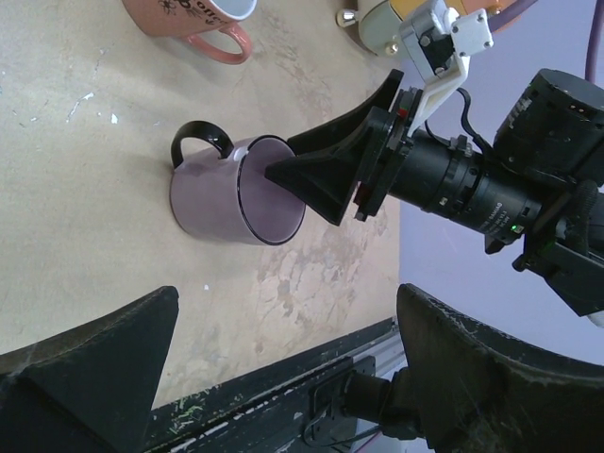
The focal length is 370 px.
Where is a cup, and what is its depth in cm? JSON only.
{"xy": [223, 198], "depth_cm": 27.2}
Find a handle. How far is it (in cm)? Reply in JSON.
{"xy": [204, 131], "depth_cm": 25.8}
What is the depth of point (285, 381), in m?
0.455
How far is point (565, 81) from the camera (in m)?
0.223
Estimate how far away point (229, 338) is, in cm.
37.5
